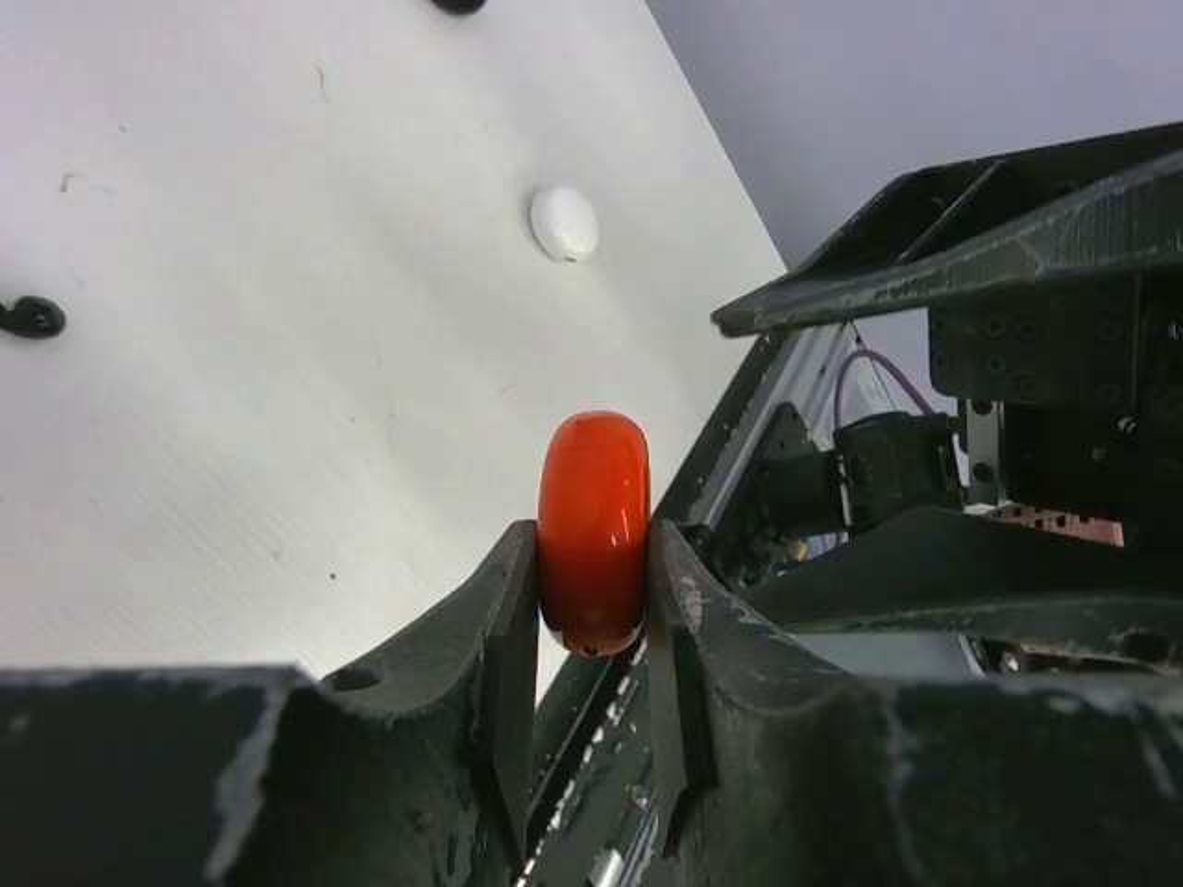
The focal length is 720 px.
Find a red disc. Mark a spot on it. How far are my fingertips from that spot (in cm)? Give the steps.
Where the fingertips would meet: pixel (591, 535), depth ≈ 14.9 cm
Red disc: pixel (594, 499), depth ≈ 12.6 cm
Forward = object depth − fingertip depth = 12.6 − 14.9 = -2.3 cm
Right of the fingertips ≈ 0.1 cm
Down from the fingertips ≈ -0.9 cm
Distance = √(forward² + right² + down²) = √((-2.3)² + 0.1² + (-0.9)²) = 2.5 cm
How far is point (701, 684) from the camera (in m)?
0.070
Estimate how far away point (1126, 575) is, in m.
0.151
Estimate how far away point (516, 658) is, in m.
0.101
